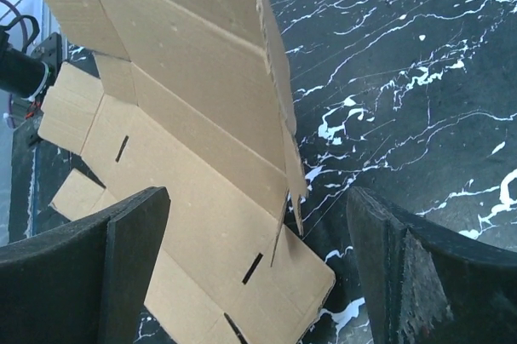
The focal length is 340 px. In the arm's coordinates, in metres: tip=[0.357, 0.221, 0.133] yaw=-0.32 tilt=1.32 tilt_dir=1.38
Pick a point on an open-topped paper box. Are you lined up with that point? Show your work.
Open-topped paper box: pixel (186, 112)
Spot straight below the gripper: (330, 234)
Gap right in the image ≈ -0.085 m
Gap up in the image ≈ 0.088 m
Image right, in the arm's axes = (cos(yaw), sin(yaw)) = (cos(-0.32), sin(-0.32)) = (0.949, -0.315)
Image up, in the arm's axes = (-sin(yaw), cos(yaw)) = (0.315, 0.949)
Move = gap right · image right + gap up · image up = -0.085 · (0.949, -0.315) + 0.088 · (0.315, 0.949) = (-0.053, 0.110) m
Target = tip + move = (0.357, 0.221) + (-0.053, 0.110) = (0.304, 0.331) m
Length of the move = √((-0.053)² + 0.110²) = 0.122 m
Lined up (within 0.02 m)? 0.122 ≥ 0.02, so no
